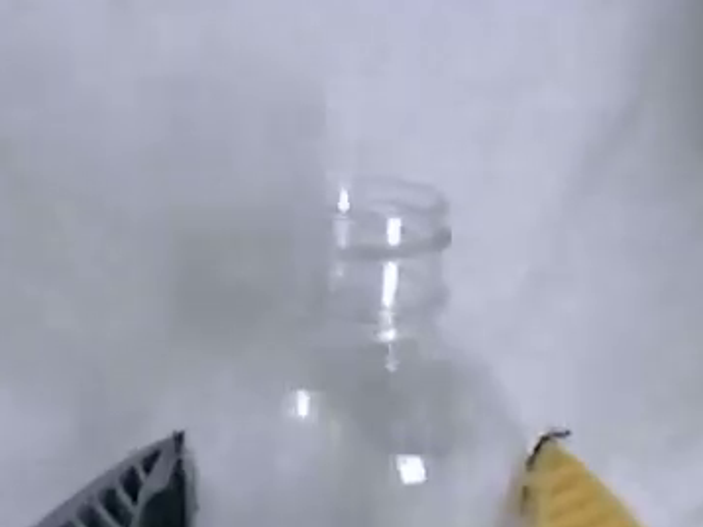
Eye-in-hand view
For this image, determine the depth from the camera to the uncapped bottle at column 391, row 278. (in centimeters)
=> about 12.4 cm
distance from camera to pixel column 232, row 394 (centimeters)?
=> about 12.7 cm
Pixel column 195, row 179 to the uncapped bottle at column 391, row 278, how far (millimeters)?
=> about 30 mm
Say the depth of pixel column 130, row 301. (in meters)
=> about 0.122 m
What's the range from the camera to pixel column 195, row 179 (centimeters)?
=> about 11.7 cm
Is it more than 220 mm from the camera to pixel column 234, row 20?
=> no
